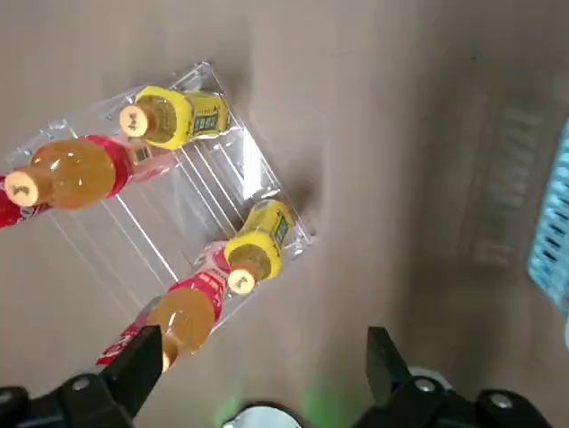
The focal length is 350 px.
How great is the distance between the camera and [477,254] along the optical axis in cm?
54.3

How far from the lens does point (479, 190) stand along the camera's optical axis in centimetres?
51.3

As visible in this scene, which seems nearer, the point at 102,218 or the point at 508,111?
the point at 508,111

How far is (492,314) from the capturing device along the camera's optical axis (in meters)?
0.570

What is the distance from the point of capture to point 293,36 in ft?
1.585

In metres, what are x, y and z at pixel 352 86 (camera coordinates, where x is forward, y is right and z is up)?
(0.493, 0.096, 0.179)

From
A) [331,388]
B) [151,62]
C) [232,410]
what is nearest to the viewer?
[151,62]

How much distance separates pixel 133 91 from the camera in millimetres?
524

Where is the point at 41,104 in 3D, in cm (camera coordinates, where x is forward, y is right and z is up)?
(56.1, -39.3, 17.7)

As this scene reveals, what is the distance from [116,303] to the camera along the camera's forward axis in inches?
26.17

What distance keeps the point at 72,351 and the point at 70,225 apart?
0.288 m

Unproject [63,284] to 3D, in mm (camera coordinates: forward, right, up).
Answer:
(668, -429, -137)

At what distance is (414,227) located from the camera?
21.35 inches

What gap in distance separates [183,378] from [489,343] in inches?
22.81

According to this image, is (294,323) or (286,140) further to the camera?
(294,323)

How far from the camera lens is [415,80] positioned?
0.479 meters

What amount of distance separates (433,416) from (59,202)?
1.068 ft

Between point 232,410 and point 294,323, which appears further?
point 232,410

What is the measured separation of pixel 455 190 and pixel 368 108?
179mm

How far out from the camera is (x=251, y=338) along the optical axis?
649mm

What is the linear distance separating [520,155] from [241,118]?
1.331 ft

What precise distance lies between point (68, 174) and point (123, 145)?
80 millimetres

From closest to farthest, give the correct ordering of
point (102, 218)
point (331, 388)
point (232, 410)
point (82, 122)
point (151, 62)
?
1. point (151, 62)
2. point (82, 122)
3. point (102, 218)
4. point (331, 388)
5. point (232, 410)
